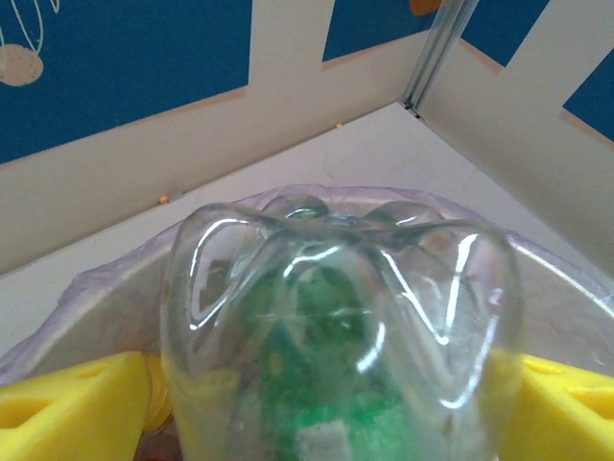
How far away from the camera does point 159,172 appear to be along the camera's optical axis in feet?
1.593

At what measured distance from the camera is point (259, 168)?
57.4cm

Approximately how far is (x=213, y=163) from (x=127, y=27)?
0.225 metres

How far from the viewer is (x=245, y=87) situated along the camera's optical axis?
473 mm

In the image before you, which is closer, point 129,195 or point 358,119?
point 129,195

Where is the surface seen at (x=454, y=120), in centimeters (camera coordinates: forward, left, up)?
(72.4, -28.3, 21.1)

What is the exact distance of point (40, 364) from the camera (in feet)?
0.374

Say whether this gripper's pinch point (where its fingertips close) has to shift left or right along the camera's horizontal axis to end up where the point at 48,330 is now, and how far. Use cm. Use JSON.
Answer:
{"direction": "left", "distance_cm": 8.4}

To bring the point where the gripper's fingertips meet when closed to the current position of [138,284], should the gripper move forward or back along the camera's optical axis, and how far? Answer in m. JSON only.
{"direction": "forward", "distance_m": 0.045}

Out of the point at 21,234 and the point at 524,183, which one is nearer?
the point at 21,234

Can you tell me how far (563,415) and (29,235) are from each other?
1.683 feet

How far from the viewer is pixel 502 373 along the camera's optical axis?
0.268ft

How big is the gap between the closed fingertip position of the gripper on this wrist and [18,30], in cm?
34.9

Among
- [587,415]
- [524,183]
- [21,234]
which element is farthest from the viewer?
[524,183]

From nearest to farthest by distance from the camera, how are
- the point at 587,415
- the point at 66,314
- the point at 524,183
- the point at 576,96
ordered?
the point at 587,415
the point at 66,314
the point at 576,96
the point at 524,183

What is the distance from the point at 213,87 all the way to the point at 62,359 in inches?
15.11

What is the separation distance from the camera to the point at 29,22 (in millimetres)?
287

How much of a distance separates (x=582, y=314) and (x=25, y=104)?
428 millimetres

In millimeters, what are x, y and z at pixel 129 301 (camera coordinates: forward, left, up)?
(138, 65, -26)

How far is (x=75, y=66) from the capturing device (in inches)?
12.98

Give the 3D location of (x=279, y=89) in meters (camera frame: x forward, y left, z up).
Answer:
(0.515, 0.038, 0.191)

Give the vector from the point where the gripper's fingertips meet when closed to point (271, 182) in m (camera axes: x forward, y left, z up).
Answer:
(0.469, 0.054, 0.105)

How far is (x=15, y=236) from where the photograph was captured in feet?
1.363

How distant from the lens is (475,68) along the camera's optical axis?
2.151ft

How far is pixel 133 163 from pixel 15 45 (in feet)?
0.560

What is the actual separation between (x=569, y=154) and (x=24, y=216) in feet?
2.487

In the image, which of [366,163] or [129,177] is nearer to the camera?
[129,177]
